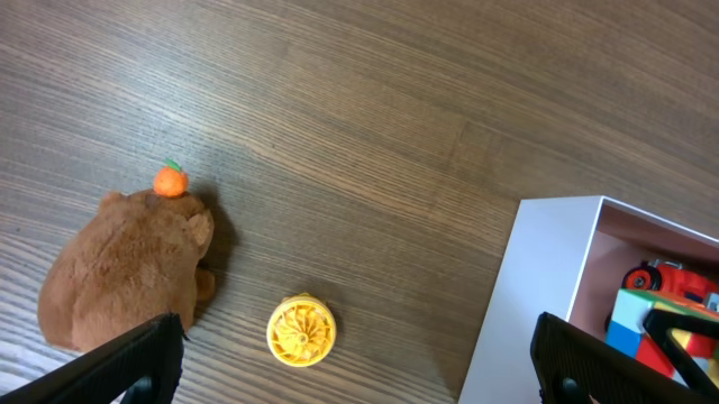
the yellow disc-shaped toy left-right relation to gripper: Left.
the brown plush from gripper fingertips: 0.17 m.
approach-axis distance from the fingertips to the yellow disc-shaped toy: 0.13 m.
